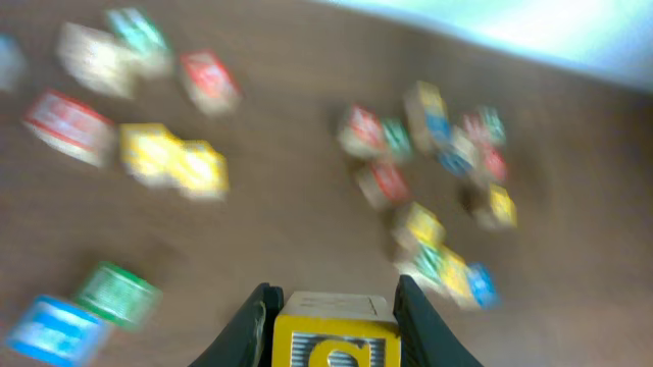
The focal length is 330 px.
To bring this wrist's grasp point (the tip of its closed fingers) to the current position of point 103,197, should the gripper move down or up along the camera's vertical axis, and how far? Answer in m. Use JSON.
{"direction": "up", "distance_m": 0.024}

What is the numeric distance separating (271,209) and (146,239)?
10.5cm

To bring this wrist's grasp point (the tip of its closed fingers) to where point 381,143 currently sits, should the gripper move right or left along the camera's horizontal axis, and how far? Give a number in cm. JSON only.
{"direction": "right", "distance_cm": 5.9}

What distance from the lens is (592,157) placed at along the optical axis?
568 millimetres

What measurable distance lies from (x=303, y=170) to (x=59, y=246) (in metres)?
0.20

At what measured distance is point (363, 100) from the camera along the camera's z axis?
39.7cm

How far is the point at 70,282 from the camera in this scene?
23.1cm

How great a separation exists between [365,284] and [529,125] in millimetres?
395

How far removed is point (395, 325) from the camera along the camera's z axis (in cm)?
8.0

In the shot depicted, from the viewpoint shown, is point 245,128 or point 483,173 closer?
point 245,128

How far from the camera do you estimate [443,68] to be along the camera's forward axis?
1.578ft

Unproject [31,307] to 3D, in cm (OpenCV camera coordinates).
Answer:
(-19.7, 8.2, 21.9)

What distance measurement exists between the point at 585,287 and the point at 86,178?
595 millimetres

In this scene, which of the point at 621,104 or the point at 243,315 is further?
the point at 621,104

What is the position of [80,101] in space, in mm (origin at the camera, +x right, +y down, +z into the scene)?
(-204, -69, 272)

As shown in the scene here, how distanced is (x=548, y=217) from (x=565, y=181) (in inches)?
3.52

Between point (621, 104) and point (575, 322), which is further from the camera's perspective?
point (621, 104)

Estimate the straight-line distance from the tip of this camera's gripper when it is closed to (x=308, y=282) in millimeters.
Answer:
212

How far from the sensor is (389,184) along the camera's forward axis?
334 mm

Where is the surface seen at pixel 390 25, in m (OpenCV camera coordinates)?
(0.090, -0.223, 0.464)

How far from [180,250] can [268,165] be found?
0.11m

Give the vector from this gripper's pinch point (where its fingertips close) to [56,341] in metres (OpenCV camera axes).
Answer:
(-0.161, 0.060, 0.101)

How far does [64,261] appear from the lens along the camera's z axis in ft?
0.77

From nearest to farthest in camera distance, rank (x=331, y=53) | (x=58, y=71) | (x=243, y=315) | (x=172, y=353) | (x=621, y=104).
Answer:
(x=243, y=315) < (x=172, y=353) < (x=58, y=71) < (x=331, y=53) < (x=621, y=104)

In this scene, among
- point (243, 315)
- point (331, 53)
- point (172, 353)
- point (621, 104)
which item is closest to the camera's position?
point (243, 315)

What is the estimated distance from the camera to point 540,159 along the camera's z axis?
1.655 ft

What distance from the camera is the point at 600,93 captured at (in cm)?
66.2
